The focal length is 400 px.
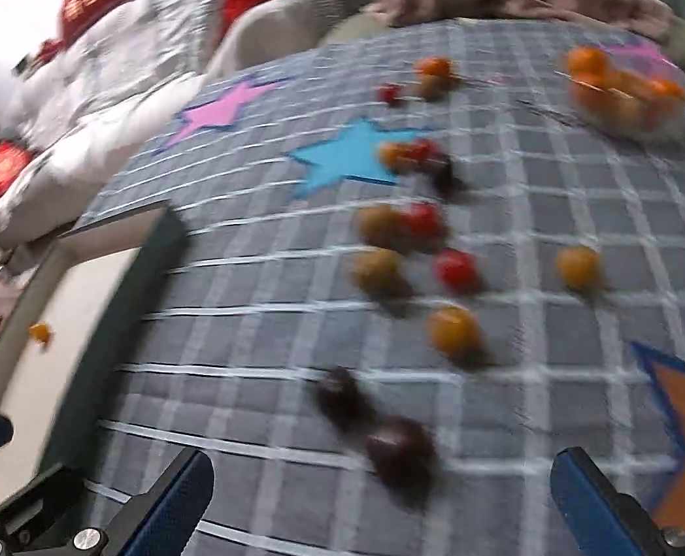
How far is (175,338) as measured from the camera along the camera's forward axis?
0.248 metres

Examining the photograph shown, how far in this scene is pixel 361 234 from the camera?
237 mm

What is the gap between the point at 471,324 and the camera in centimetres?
16.8

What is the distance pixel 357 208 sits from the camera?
0.272m

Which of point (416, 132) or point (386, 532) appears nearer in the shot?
point (386, 532)

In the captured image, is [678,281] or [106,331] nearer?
[678,281]

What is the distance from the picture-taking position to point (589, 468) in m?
0.080

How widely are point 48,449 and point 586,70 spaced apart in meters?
0.476

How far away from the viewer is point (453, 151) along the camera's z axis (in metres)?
0.287

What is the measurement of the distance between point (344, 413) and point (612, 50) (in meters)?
0.538

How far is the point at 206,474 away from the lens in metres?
0.099

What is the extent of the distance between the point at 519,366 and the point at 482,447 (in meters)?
0.041

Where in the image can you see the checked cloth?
(521, 415)

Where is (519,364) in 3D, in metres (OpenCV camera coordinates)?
(0.079, 0.037, 0.164)

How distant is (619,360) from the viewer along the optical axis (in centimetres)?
14.8

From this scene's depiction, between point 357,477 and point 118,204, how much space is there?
45.1 cm

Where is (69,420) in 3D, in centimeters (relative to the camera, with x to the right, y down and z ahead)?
(-17.7, 8.1, 20.1)

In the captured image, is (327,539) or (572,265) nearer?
(327,539)
